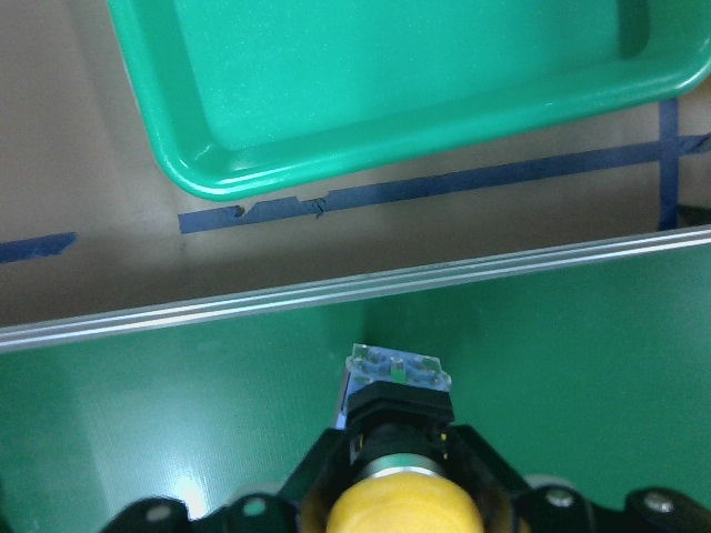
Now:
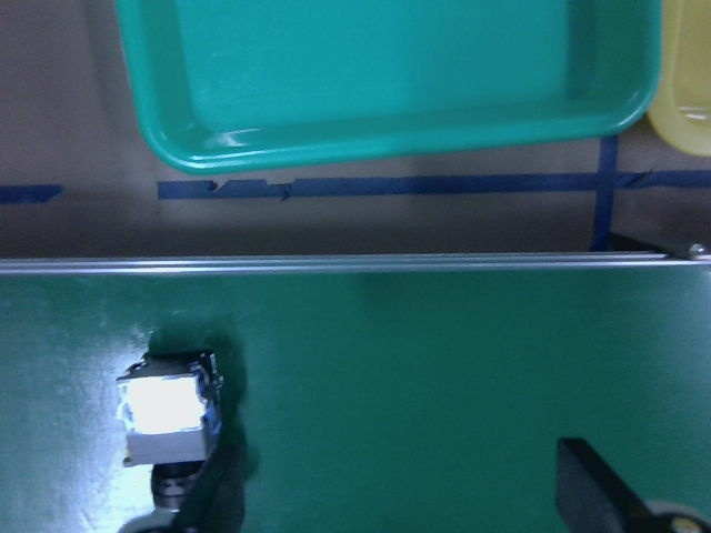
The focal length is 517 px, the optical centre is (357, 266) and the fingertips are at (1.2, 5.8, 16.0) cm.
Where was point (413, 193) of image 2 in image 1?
[460, 190]
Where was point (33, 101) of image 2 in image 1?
[34, 147]
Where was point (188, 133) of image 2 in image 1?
[208, 157]
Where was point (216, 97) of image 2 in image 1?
[233, 112]
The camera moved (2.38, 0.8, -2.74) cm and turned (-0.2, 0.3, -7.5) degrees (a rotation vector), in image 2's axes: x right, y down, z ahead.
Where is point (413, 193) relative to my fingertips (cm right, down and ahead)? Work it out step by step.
In image 1: (460, 190)
Lens distortion: small
Without the rotation = (460, 190) rotated by (0.2, -0.3, 7.5) degrees = (466, 202)
Shift in x = 466 - 413 = 53 px
Pixels from centre = 466 - 357 = 109 px
Depth = (focal length × move right - pixels from centre × move ahead) / shift = (517 × 2.38 - 109 × (-2.74)) / 53 = (1230.46 - (-298.66)) / 53 = 1529.12 / 53 = 28.9 cm
Right of the camera = (x - centre x) × depth / focal length = (413 - 357) × 28.9 / 517 = 3.1 cm
Down from the camera = (y - centre y) × depth / focal length = (193 - 266) × 28.9 / 517 = -4.1 cm
Offset = (right, down, depth) - fingertips = (3.1, -4.1, 28.9) - (1.2, 5.8, 16.0) = (1.9, -9.9, 12.9) cm
Between the fingers? no
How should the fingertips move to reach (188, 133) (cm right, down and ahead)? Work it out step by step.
In image 1: (208, 157)
Lens distortion: small
Without the rotation = (208, 157) rotated by (0.2, -0.3, 7.5) degrees = (221, 136)
Shift in x = 221 - 188 = 33 px
Pixels from centre = 221 - 357 = -136 px
Depth = (focal length × move right - pixels from centre × move ahead) / shift = (517 × 2.38 - (-136) × (-2.74)) / 33 = (1230.46 - 372.64) / 33 = 857.82 / 33 = 26.0 cm
Right of the camera = (x - centre x) × depth / focal length = (188 - 357) × 26.0 / 517 = -8.5 cm
Down from the camera = (y - centre y) × depth / focal length = (133 - 266) × 26.0 / 517 = -6.7 cm
Offset = (right, down, depth) - fingertips = (-8.5, -6.7, 26.0) - (1.2, 5.8, 16.0) = (-9.7, -12.5, 10.0) cm
Between the fingers? no
